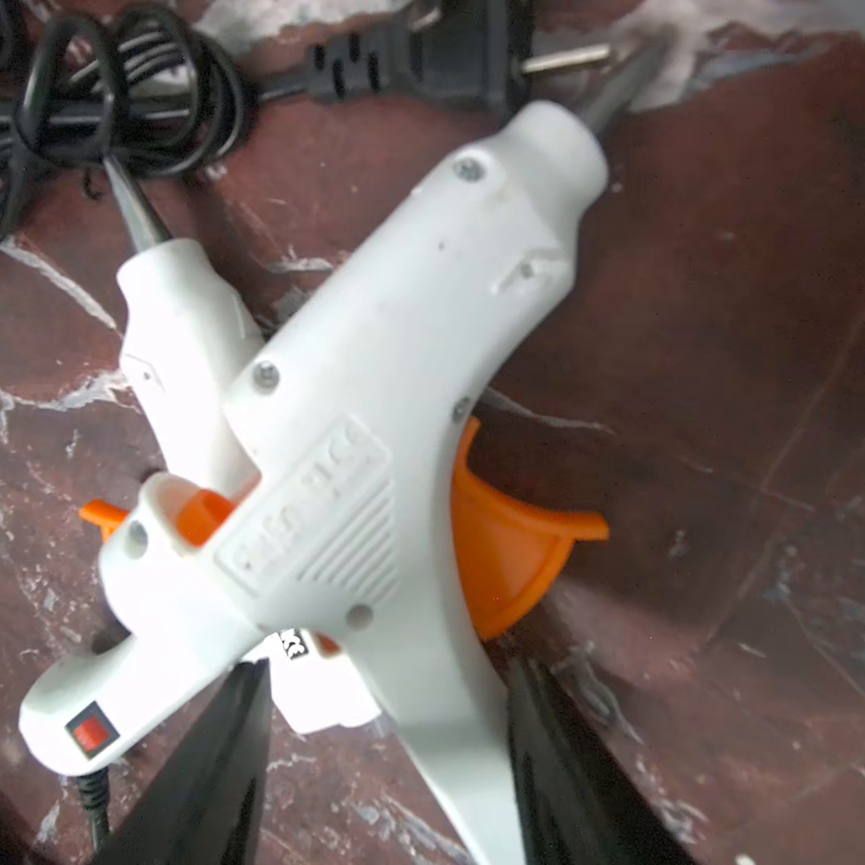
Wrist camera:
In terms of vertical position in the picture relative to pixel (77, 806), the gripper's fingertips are further up.
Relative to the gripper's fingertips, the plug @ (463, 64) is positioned 1.3 cm to the right, 9.3 cm up and 4.4 cm forward.
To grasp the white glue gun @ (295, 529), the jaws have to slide left.
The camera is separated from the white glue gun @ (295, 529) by 8.2 cm.
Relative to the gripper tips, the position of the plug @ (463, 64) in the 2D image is higher.
